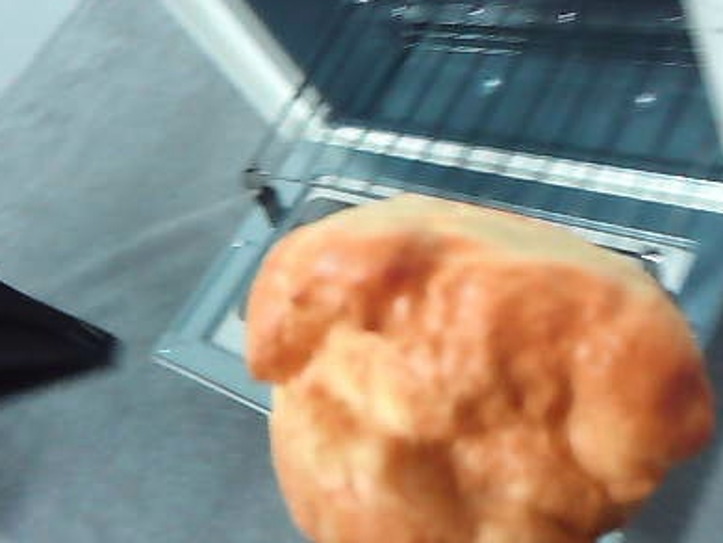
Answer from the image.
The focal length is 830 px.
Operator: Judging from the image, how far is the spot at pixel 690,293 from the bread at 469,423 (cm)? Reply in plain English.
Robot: 29.6 cm
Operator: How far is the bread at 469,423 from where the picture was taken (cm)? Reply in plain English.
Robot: It's roughly 7.8 cm from the lens.
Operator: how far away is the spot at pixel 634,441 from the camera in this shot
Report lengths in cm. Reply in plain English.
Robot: Approximately 7.6 cm.
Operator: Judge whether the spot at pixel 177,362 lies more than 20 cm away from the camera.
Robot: Yes.
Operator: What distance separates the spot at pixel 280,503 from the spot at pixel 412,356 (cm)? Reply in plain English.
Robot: That's roughly 38.3 cm.
